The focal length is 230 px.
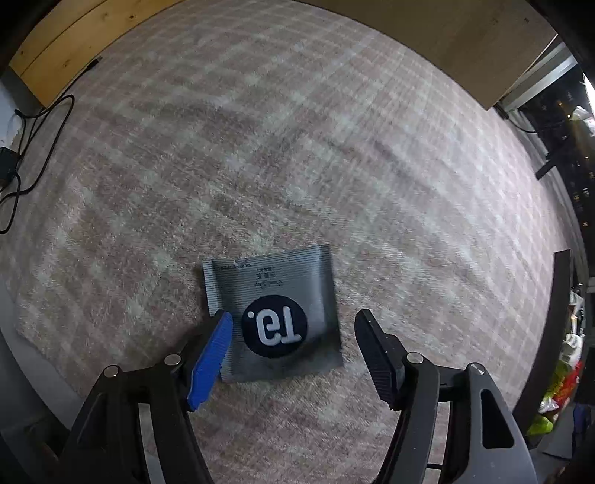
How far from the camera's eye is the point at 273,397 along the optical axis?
10.7 cm

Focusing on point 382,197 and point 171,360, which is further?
point 382,197

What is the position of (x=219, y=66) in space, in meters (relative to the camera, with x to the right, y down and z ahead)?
(-0.063, -0.151, 0.135)

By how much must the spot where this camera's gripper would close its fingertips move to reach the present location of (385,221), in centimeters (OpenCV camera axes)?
(5.6, -5.2, 0.2)

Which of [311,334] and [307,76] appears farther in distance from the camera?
[307,76]

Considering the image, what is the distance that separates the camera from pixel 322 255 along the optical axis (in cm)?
12.3

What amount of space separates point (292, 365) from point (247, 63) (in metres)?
0.22

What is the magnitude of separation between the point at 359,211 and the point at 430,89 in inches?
7.48

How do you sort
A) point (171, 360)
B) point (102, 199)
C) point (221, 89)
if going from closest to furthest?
point (171, 360), point (102, 199), point (221, 89)

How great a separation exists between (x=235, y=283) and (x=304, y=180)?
70 millimetres

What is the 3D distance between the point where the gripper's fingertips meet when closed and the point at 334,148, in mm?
103

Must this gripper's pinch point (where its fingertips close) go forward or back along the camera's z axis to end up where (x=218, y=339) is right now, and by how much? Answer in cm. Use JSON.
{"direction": "back", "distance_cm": 4.3}

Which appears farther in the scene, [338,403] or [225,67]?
[225,67]

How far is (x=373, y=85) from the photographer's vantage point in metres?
0.15

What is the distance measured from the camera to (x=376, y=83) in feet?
0.51

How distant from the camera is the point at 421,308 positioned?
12.7 centimetres

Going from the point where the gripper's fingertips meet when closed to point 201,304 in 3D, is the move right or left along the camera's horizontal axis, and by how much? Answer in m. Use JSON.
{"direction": "left", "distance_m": 0.049}

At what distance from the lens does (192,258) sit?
11.3 centimetres

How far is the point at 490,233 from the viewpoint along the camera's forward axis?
0.15 m

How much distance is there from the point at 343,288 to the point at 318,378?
0.05 metres

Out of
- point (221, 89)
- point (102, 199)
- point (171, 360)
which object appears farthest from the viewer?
point (221, 89)

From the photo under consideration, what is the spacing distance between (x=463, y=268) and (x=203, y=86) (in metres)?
0.24

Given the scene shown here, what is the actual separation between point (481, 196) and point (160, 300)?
0.855 ft

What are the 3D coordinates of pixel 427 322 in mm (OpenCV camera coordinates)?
(87, 48, 127)

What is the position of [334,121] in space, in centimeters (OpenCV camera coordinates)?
(2.7, -8.9, 13.9)

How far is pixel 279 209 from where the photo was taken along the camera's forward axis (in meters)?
0.12

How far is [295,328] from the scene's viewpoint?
114 millimetres
